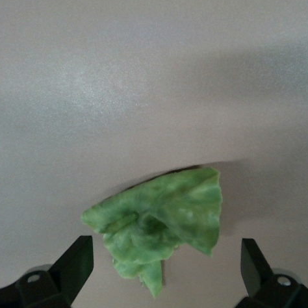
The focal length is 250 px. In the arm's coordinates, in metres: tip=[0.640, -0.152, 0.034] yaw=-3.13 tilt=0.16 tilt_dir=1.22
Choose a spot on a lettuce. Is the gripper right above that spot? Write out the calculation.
Lettuce: pixel (158, 224)
Spot straight below the gripper: (171, 230)
Offset right in the picture ≈ -0.009 m
Offset up in the picture ≈ 0.005 m
Picture right, in the arm's axes = (cos(yaw), sin(yaw)) = (cos(-3.13), sin(-3.13)) = (-1.000, -0.012)
Picture up, in the arm's axes = (-sin(yaw), cos(yaw)) = (0.012, -1.000)
Move = offset right × picture right + offset up × picture up = -0.009 × (-1.000, -0.012) + 0.005 × (0.012, -1.000) = (0.009, -0.005) m
Goal = tip + move = (0.640, -0.152) + (0.009, -0.005) = (0.649, -0.157) m
Distance to move = √(0.009² + (-0.005)²) = 0.010 m
Lined up (within 0.02 m)? 0.010 < 0.02, so yes
